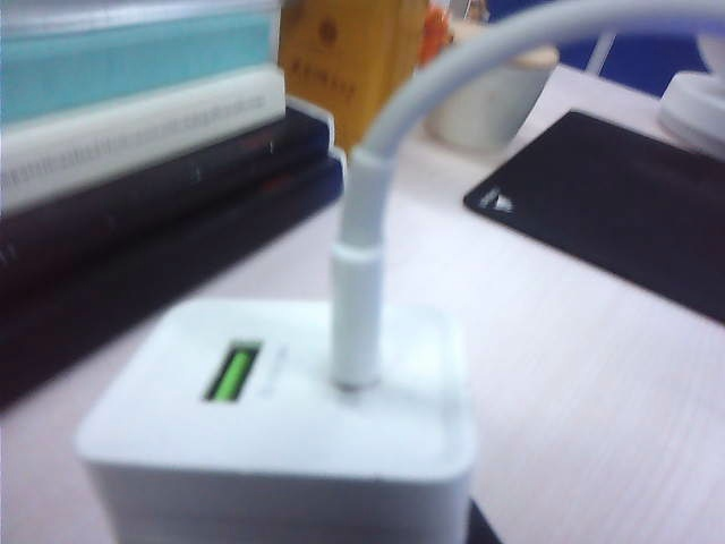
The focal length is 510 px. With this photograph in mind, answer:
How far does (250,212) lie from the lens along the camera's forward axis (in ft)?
0.815

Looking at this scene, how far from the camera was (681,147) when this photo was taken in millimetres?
539

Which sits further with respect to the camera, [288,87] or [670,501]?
[288,87]

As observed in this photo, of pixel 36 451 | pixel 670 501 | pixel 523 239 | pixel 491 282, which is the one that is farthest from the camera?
pixel 523 239

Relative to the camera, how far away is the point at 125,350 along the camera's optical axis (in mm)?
197

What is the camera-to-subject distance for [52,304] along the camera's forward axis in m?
0.173

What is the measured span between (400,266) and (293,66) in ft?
0.529

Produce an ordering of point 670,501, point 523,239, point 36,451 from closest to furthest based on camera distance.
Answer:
1. point 36,451
2. point 670,501
3. point 523,239

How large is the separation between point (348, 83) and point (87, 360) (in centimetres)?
22.5

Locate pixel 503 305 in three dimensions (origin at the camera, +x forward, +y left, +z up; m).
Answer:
(0.265, -0.068, -0.017)

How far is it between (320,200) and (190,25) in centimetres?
10.9

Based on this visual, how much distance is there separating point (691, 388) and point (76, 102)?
0.288m

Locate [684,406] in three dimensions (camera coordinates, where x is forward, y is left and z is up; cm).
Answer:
(23.0, -13.9, -5.9)

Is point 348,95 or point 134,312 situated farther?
point 348,95

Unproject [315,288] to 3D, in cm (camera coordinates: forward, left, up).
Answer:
(24.7, 2.7, -0.7)

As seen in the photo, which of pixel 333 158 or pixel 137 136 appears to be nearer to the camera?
pixel 137 136

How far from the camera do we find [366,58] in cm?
31.6

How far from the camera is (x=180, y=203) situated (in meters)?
0.218

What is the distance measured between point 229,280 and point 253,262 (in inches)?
0.72

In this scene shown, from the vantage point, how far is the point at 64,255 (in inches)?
7.00

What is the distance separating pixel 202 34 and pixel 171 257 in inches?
4.01

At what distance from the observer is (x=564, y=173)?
1.337 feet

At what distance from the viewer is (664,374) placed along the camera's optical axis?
24.5 cm
